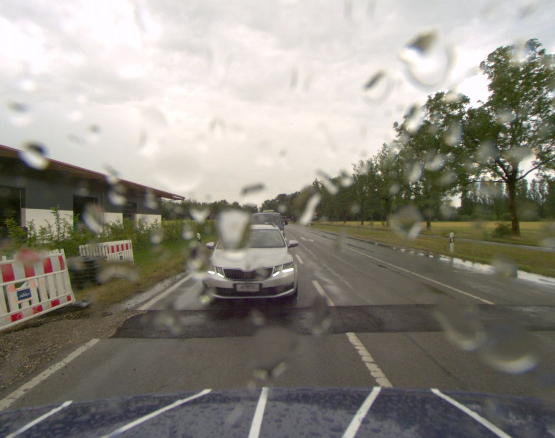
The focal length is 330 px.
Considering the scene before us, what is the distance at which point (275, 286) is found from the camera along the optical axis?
5631 millimetres

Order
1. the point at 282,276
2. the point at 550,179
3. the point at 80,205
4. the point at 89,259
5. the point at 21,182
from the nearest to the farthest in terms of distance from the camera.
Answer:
the point at 282,276 → the point at 89,259 → the point at 550,179 → the point at 21,182 → the point at 80,205

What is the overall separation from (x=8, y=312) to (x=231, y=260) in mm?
4125

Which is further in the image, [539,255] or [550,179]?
[550,179]

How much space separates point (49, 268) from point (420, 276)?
28.5 ft

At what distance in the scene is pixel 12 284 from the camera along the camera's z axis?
4643 millimetres

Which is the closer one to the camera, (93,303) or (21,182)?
(93,303)

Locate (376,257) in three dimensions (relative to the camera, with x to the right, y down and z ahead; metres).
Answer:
(4.00, 1.58, 13.54)

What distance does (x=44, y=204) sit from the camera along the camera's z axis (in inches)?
1341

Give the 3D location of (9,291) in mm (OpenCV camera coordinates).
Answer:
(-3859, 1044, 4585)

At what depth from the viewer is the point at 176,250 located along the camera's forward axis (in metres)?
20.8

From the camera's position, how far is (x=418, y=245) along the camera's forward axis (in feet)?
65.5

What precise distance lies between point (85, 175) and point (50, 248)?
3224cm

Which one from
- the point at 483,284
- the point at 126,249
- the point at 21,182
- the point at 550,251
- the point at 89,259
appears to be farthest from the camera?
the point at 21,182

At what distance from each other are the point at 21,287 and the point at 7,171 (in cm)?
3250

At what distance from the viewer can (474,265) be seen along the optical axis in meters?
12.6

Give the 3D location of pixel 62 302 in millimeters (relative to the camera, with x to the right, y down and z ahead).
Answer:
(-3744, 1444, 5563)

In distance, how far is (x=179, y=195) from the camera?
69.4 meters

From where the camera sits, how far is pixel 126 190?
54361 mm

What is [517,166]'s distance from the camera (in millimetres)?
23648

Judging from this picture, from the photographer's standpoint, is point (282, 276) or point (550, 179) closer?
point (282, 276)

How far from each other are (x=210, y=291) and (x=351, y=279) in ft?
14.8

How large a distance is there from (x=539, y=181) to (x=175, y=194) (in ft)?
187
